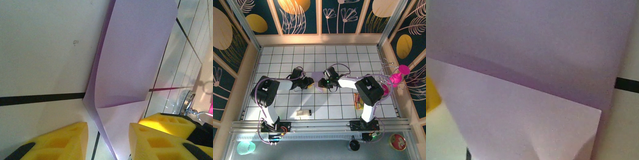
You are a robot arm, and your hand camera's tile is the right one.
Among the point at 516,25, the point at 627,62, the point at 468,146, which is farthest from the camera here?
the point at 468,146

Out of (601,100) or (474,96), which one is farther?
(474,96)

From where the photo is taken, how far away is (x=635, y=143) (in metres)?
0.09

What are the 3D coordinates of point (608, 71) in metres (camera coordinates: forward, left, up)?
(0.088, -0.027, 0.003)

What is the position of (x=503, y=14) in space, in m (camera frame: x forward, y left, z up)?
(0.108, 0.013, 0.029)

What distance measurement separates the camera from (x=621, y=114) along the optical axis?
0.285ft

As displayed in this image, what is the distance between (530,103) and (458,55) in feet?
0.16

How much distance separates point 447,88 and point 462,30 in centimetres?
3.4

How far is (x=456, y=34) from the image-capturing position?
12.5 centimetres

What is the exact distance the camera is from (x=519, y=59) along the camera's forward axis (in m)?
0.11

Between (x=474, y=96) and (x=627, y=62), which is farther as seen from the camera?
(x=474, y=96)

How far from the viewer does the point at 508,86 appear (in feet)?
0.36

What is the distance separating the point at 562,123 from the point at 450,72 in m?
0.07

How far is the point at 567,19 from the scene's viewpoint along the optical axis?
0.09 metres

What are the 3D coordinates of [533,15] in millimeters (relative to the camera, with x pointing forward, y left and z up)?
(101, 0, 26)

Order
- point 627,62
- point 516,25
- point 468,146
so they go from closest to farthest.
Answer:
point 627,62
point 516,25
point 468,146

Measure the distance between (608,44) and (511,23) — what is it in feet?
0.14

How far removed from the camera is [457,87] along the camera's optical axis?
0.13m

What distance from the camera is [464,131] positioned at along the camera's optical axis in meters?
0.13

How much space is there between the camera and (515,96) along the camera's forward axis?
0.11m

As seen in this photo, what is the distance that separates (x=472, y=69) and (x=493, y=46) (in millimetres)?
18

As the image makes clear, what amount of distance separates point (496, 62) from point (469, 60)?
0.02 metres
